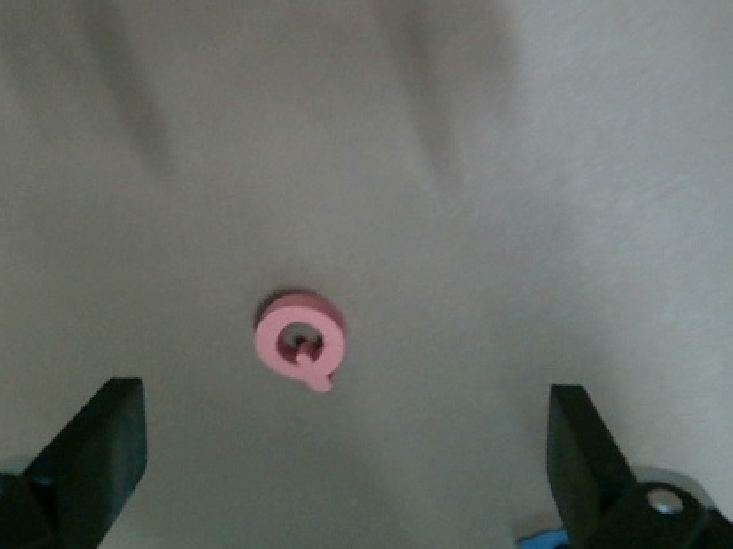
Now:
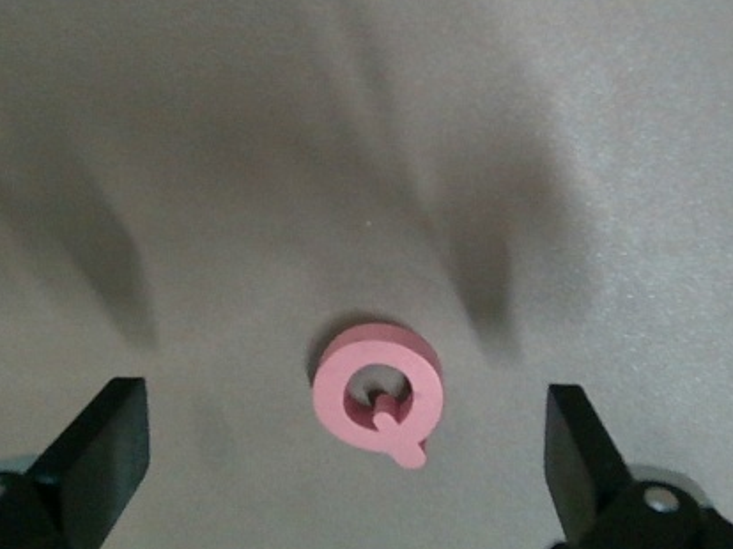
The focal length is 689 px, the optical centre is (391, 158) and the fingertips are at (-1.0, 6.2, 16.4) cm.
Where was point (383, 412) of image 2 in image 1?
[304, 353]
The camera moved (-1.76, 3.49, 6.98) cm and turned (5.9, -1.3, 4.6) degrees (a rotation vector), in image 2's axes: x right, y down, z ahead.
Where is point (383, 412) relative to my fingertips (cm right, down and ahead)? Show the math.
Same point in image 1: (304, 353)
Lens distortion: small
Without the rotation = (304, 353) rotated by (-5.9, 1.3, -4.6) degrees = (336, 438)
Parallax in x = 336 - 383 = -47 px
Pixels from centre = 336 - 391 = -55 px
Depth = (focal length * move right - pixels from centre * move ahead) / parallax = (689 * (-1.76) - (-55) * 6.98) / (-47) = (-1212.64 - (-383.9)) / (-47) = -828.74 / (-47) = 17.6 cm
Right of the camera = (x - centre x) * depth / focal length = (383 - 391) * 17.6 / 689 = -0.2 cm
Down from the camera = (y - centre y) * depth / focal length = (412 - 158) * 17.6 / 689 = 6.5 cm
Offset = (right, down, depth) - fingertips = (-0.2, 6.5, 17.6) - (-1.0, 6.2, 16.4) = (0.8, 0.3, 1.2) cm
Between the fingers? maybe
